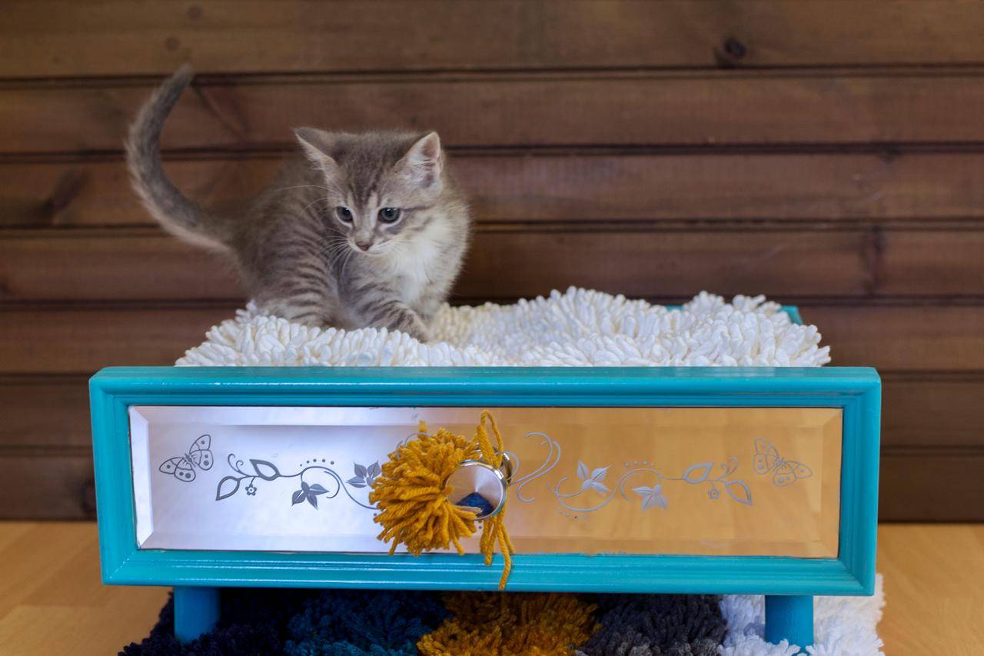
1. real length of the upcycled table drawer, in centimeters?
Roughly 38 cm.
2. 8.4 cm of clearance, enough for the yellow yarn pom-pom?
Yes.
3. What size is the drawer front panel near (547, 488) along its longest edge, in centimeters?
Roughly 35 cm.
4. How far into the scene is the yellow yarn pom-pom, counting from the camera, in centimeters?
Roughly 55 cm.
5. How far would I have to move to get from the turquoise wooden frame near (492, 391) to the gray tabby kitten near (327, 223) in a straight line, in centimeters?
Roughly 20 cm.
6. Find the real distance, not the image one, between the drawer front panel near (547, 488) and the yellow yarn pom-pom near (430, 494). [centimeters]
Roughly 7 cm.
